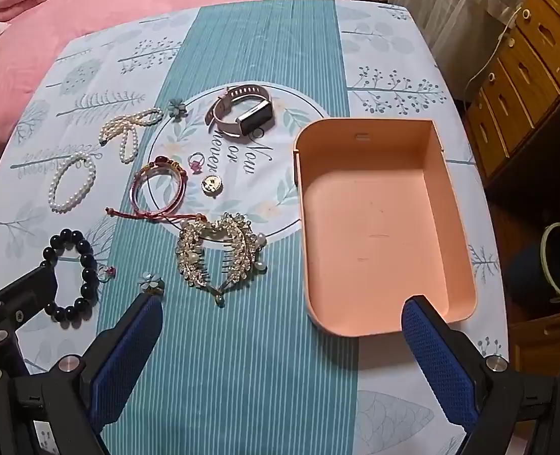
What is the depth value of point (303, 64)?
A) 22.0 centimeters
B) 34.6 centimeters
B
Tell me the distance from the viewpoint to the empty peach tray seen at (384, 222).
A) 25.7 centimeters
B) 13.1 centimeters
A
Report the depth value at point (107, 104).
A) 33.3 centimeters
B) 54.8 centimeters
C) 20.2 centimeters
A
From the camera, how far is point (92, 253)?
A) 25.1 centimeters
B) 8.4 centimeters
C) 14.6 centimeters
A
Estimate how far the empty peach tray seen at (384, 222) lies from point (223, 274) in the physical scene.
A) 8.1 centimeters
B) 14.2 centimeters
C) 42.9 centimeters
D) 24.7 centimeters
B
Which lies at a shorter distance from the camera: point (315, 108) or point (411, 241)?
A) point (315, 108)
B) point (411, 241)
B
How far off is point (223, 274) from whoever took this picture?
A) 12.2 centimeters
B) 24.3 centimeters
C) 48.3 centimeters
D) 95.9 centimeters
B
